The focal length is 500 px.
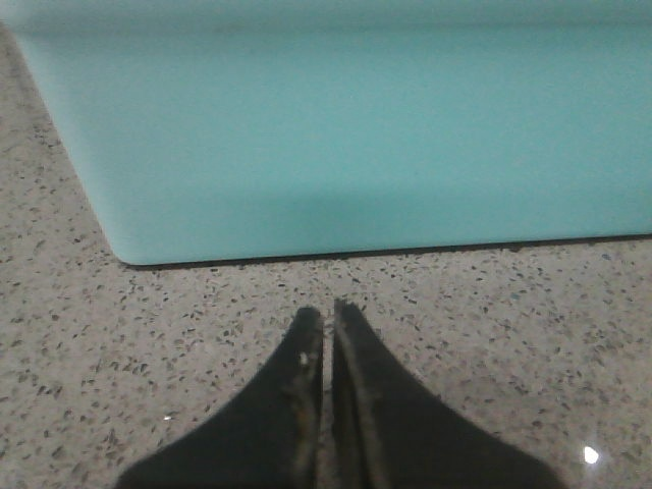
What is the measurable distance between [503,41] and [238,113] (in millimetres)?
77

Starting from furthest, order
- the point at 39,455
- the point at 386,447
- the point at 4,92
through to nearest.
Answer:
the point at 4,92 > the point at 39,455 > the point at 386,447

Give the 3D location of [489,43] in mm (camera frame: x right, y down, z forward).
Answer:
(46, -51, 142)

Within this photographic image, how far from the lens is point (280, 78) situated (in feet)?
0.459

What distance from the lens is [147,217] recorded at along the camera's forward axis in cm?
16.5

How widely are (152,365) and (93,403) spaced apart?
0.018 metres

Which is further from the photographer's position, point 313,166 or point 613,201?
point 613,201

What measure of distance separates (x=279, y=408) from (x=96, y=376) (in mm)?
103

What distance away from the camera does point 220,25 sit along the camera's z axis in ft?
0.421

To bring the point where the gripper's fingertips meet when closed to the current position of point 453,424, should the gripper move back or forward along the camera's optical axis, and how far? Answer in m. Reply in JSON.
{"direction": "back", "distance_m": 0.047}

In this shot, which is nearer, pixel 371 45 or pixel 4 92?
pixel 371 45

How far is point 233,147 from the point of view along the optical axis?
0.152m

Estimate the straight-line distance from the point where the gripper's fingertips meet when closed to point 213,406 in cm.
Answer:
4.6

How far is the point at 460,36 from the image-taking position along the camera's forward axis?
0.139 meters

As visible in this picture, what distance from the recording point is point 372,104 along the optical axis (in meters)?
0.149

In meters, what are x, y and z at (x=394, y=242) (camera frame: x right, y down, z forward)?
(0.026, 0.007, 0.188)

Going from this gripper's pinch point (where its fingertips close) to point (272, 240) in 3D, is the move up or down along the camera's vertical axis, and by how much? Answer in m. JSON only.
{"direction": "up", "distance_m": 0.027}

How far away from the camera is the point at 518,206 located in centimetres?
18.3

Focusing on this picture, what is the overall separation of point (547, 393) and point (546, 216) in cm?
6.8

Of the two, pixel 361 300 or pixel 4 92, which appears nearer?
pixel 361 300

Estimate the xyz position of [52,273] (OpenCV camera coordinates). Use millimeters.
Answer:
(-98, 18, 181)

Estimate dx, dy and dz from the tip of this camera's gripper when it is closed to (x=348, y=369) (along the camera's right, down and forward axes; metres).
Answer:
(0.004, -0.007, -0.028)

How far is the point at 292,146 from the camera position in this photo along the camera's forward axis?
0.154m

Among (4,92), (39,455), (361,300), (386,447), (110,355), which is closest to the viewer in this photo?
(386,447)

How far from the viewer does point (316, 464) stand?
53 millimetres

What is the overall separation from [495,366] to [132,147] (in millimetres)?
128
